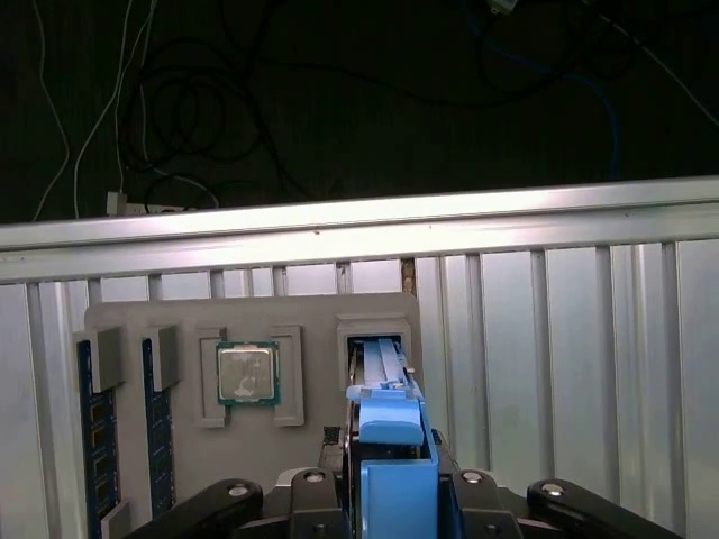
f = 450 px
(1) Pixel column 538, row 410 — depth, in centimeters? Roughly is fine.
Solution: 28cm, roughly.
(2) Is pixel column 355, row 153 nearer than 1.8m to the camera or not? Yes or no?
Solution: yes
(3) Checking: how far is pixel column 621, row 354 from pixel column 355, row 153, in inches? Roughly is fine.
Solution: 36in
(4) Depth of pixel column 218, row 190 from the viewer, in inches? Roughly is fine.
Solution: The depth is 44in.
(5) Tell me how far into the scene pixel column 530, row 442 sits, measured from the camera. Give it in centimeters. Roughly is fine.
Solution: 28cm from the camera.
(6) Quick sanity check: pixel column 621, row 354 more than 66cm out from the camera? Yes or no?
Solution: no
